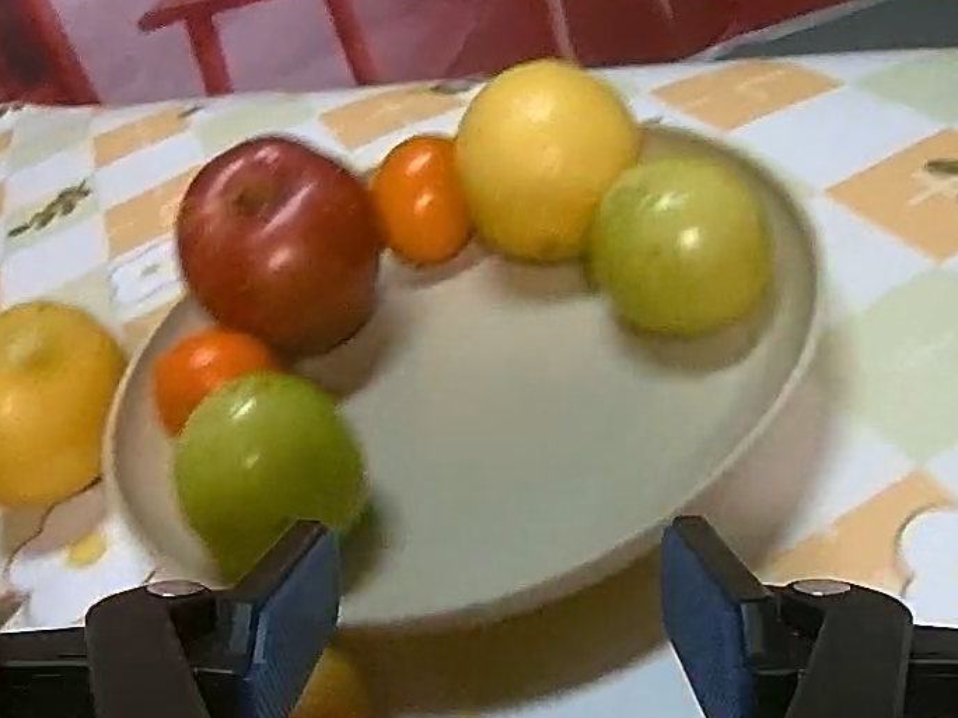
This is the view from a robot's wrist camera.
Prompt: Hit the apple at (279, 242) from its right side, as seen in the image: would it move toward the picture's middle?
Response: no

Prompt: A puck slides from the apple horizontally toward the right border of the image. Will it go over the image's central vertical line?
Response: yes

